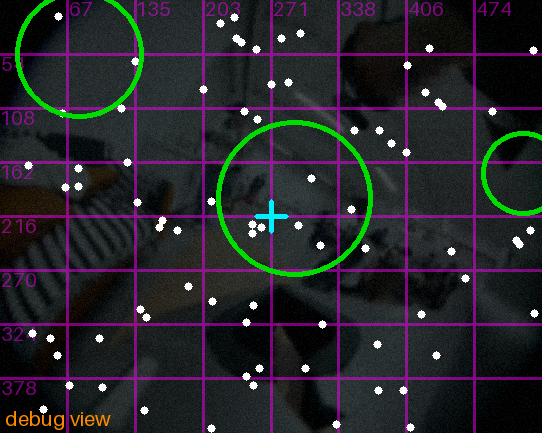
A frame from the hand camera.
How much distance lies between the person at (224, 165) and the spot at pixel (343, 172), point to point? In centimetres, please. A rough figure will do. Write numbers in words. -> four hundred thirty-three centimetres
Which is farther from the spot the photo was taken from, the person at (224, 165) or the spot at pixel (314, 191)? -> the spot at pixel (314, 191)
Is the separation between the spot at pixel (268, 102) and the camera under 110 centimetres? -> no
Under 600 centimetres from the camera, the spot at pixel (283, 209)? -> yes
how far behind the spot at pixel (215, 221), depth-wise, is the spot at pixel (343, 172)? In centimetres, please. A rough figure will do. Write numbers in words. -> two hundred forty-two centimetres
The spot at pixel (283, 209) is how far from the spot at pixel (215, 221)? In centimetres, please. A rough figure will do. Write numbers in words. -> one hundred eighty-six centimetres
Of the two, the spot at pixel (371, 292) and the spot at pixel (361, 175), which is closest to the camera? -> the spot at pixel (371, 292)
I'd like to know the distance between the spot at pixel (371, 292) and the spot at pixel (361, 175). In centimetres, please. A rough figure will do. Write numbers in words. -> three hundred sixty-seven centimetres
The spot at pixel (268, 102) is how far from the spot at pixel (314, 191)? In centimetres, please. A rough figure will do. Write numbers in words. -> three hundred centimetres
